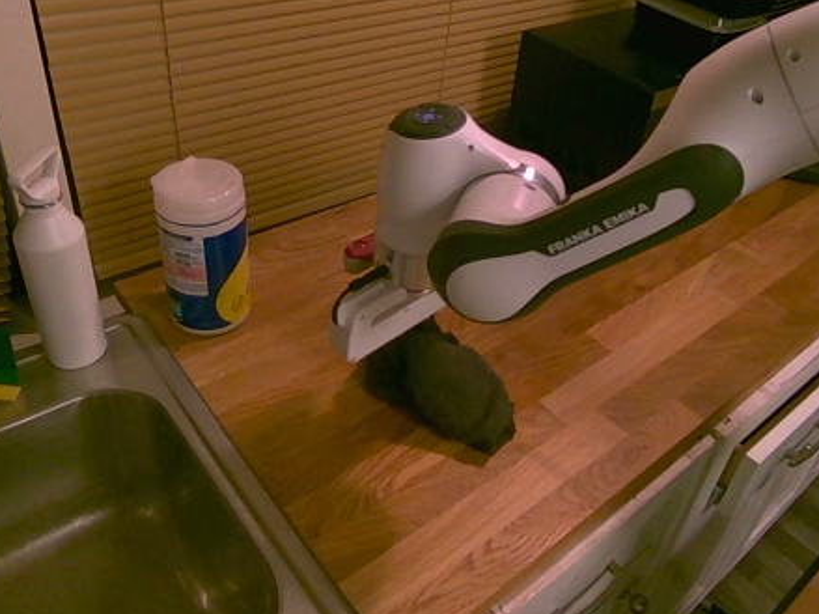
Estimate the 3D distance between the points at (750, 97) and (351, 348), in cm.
43.3
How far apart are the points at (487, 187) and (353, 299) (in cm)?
18.1
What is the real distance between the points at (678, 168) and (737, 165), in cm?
4.2
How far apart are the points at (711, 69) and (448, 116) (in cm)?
22.4
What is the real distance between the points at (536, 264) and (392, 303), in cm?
21.5
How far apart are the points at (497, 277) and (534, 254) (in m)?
0.035
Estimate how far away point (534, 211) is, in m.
0.634
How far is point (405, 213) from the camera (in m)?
0.691
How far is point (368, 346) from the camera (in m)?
0.770
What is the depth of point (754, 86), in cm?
52.3
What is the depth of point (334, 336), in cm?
76.8
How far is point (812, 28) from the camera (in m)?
0.511
